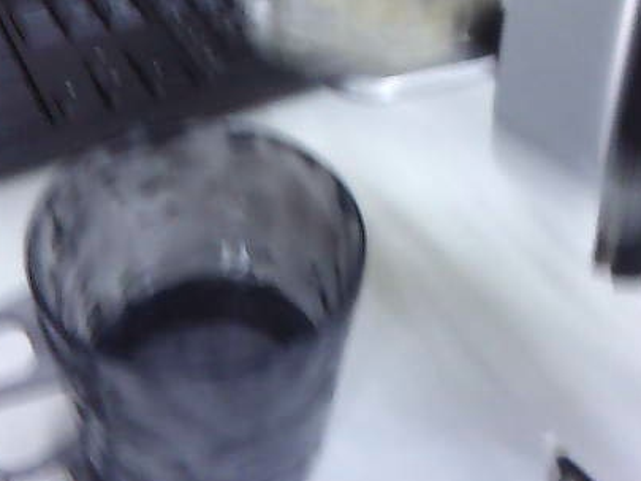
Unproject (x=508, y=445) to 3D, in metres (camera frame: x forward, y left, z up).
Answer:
(0.246, -0.064, -0.069)

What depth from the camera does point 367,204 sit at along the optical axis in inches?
12.41

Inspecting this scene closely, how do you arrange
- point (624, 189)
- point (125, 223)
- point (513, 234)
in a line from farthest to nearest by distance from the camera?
point (513, 234) → point (125, 223) → point (624, 189)

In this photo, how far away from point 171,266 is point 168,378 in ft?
0.282

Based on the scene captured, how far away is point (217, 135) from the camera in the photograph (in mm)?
194

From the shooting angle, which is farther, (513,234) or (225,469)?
(513,234)

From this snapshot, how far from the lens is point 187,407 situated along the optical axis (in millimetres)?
153

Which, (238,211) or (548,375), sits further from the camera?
(548,375)

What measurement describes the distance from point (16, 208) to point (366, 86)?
0.177m

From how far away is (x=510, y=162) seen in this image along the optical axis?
344 millimetres

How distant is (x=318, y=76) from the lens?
34.9 cm

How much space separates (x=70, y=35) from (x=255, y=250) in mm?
176

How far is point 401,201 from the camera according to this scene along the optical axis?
0.319 m

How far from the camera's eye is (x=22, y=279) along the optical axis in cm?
27.3

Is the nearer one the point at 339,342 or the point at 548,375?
the point at 339,342

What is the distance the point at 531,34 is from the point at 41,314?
0.358 feet

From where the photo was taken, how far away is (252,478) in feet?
0.613

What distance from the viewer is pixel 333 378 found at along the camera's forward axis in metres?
0.181

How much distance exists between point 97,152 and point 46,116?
12.9 centimetres

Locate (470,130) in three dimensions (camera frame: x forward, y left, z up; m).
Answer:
(0.357, -0.076, 0.055)

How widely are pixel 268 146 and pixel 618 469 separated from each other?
0.162 metres

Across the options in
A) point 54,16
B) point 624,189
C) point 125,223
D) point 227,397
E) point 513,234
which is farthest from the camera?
point 54,16

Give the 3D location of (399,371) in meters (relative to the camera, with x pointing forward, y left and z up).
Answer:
(0.261, -0.029, -0.047)
